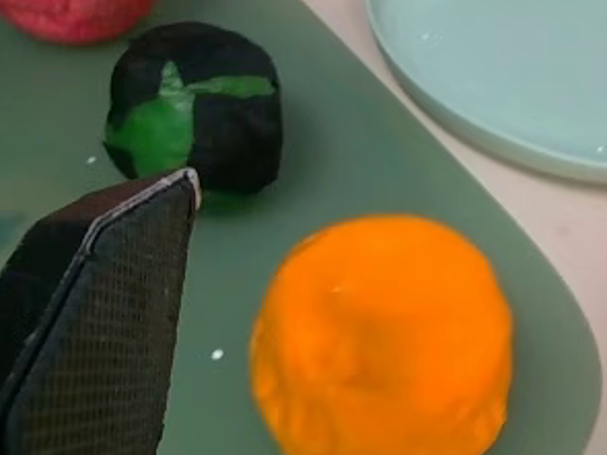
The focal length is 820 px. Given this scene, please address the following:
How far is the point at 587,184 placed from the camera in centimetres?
30.9

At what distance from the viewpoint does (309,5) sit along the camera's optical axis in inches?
14.64

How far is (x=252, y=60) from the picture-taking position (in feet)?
0.858

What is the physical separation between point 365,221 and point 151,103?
0.078 meters

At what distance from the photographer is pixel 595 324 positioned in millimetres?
265

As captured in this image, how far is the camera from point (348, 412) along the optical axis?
19.2 centimetres

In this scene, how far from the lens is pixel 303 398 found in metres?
0.196

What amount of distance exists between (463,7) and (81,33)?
17.7cm

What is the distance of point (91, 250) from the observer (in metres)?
0.076

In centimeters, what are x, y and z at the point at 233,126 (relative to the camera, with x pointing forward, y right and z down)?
(25.3, -2.1, -3.1)

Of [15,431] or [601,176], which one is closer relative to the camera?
[15,431]

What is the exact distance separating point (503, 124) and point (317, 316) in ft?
0.526

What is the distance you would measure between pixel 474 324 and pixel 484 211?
10.4 centimetres

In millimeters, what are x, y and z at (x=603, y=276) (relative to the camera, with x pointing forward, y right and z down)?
(279, 105, 18)

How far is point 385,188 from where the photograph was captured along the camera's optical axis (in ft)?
0.973

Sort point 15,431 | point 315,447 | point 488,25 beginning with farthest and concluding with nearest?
point 488,25 → point 315,447 → point 15,431

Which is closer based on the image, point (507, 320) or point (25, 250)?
point (25, 250)

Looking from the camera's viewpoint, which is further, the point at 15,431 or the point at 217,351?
the point at 217,351

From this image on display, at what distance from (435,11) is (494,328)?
0.711 feet

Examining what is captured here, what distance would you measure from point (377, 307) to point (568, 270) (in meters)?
0.112

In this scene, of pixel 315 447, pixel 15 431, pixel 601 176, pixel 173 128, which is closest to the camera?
pixel 15 431

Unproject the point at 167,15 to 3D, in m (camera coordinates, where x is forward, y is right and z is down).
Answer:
(0.350, -0.058, -0.091)

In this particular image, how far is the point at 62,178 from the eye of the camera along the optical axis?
287mm
